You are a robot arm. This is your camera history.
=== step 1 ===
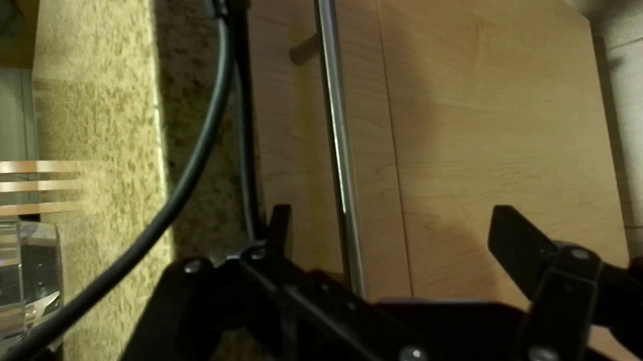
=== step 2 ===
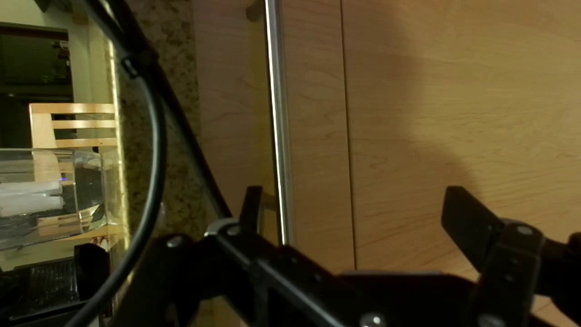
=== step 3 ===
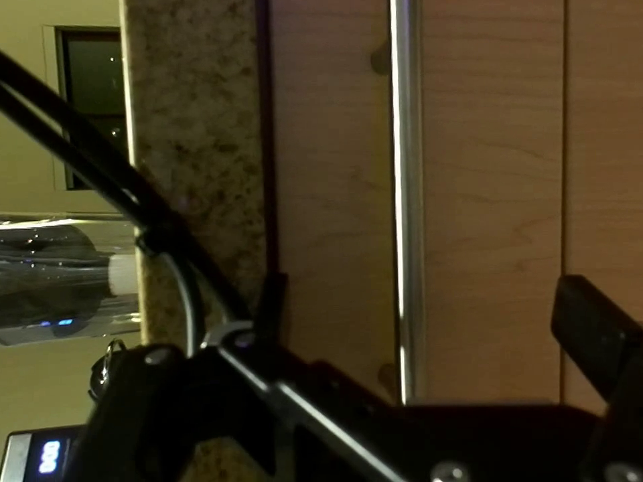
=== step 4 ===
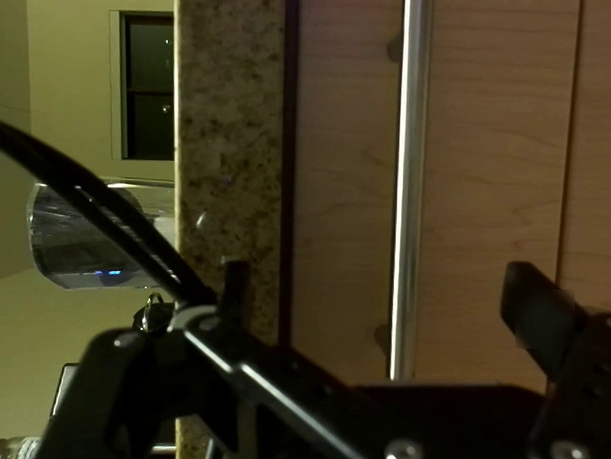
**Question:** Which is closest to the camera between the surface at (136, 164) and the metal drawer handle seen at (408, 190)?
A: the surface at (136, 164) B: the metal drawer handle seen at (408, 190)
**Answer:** B

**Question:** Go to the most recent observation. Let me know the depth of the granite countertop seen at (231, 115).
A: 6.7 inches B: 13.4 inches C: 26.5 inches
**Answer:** A

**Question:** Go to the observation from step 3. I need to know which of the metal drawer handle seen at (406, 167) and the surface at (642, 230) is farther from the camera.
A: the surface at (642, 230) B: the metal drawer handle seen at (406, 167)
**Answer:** A

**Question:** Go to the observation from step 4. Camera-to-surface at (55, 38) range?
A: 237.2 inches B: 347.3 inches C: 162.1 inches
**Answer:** C

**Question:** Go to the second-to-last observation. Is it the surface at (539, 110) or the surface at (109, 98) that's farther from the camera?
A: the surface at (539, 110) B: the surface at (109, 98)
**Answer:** B

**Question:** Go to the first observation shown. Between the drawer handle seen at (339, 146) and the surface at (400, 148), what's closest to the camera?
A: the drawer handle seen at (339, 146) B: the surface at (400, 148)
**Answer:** A

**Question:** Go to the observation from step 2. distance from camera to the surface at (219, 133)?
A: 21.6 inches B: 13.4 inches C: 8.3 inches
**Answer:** C

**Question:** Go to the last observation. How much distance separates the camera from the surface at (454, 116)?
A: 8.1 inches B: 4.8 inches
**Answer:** A

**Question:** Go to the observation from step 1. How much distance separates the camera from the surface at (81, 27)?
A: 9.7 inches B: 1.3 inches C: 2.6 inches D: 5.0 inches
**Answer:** A

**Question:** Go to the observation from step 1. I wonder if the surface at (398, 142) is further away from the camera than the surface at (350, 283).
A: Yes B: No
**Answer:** A

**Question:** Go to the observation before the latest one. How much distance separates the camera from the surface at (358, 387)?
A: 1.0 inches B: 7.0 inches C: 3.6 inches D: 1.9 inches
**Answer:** C

